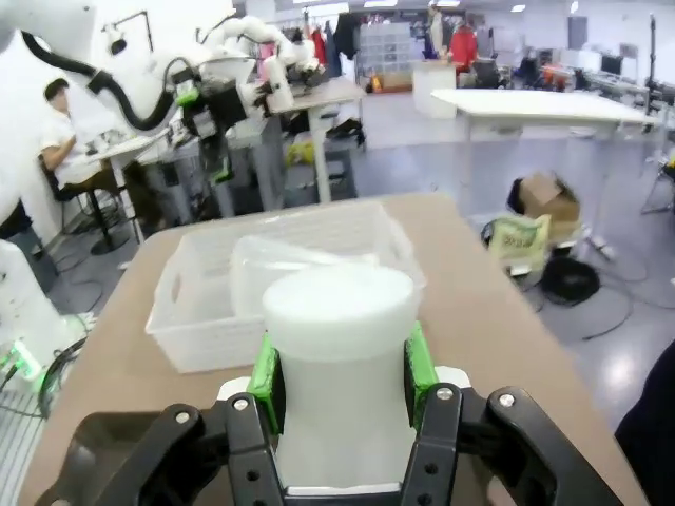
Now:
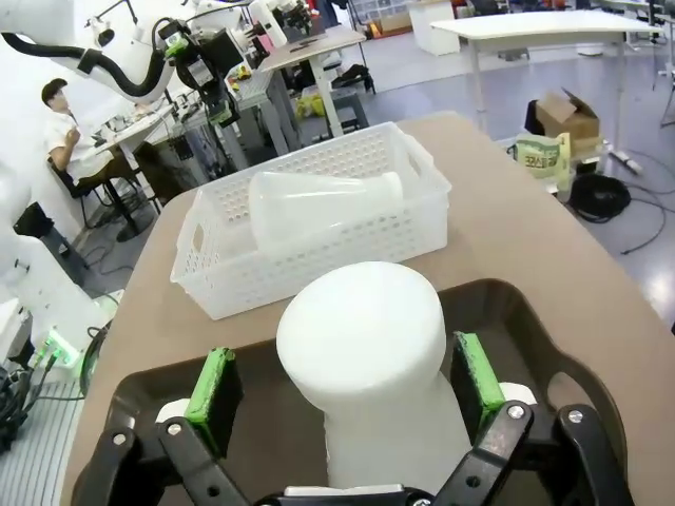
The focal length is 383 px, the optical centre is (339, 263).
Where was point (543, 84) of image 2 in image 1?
[531, 162]
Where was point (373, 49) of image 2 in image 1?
[372, 103]
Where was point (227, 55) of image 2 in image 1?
[232, 109]
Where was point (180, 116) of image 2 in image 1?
[174, 142]
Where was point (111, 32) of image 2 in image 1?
[124, 42]
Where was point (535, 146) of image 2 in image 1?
[513, 225]
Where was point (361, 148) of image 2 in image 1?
[345, 223]
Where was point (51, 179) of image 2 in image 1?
[37, 177]
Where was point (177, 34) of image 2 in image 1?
[189, 82]
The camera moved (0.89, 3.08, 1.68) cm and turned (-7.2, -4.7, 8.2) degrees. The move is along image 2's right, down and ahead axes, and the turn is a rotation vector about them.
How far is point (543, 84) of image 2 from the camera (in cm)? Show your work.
Match in image 1: (531, 162)
Lens distortion: too large to triangulate
Depth by eye ≈ 294.6 cm
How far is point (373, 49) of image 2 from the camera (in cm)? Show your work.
Match in image 1: (372, 103)
Lens distortion: too large to triangulate
Depth by eye ≈ 530.9 cm
